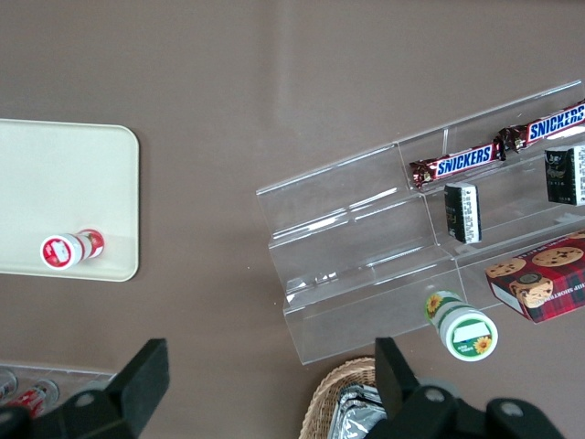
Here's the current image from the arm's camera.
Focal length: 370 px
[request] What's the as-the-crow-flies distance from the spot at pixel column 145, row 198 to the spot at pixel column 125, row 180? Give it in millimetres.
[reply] About 42mm.
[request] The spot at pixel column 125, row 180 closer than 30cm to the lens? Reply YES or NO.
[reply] NO
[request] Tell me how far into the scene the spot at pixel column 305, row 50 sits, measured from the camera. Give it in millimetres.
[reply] Estimated at 552mm.
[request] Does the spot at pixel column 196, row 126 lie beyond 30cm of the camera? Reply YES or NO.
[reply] YES
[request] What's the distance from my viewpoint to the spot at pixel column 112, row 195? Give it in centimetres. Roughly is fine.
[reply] It's 60cm away.
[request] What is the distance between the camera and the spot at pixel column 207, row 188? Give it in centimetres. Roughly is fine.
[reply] The camera is 59cm from the spot at pixel column 207, row 188.
